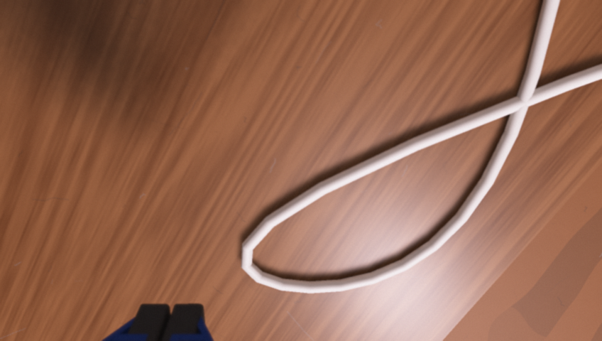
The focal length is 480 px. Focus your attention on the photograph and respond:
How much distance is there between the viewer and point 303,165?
6.66 inches

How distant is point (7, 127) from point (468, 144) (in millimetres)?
156

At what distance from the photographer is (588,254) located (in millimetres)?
191

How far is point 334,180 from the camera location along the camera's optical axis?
0.168 metres

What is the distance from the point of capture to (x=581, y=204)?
18.1 cm

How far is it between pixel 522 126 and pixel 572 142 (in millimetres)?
20

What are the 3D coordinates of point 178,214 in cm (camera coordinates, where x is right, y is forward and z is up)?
(-4.5, 17.5, -1.6)

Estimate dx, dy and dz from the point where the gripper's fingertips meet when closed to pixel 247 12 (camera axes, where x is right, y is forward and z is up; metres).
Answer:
(0.018, 0.019, 0.087)

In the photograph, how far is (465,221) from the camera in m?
0.176

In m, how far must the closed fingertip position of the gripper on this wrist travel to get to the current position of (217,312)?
0.069

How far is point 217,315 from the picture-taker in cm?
19.5

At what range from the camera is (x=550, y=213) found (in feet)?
0.595

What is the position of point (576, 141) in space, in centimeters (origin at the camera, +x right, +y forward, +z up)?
(9.7, 16.9, 1.0)

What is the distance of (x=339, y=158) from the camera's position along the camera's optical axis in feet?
0.553

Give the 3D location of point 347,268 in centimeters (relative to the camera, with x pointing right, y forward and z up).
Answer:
(1.8, 18.8, -3.8)

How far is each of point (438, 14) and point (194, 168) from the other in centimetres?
9.5

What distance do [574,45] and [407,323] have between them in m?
0.122

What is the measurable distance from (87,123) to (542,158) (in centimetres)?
15.8

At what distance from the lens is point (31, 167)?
0.165 metres

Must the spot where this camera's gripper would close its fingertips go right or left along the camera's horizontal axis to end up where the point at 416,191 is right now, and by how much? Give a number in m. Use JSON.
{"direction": "right", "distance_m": 0.076}

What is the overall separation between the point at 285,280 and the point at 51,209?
0.089 metres

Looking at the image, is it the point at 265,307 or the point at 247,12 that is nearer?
the point at 247,12

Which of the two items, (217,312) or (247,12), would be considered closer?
(247,12)

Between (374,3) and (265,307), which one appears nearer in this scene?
(374,3)
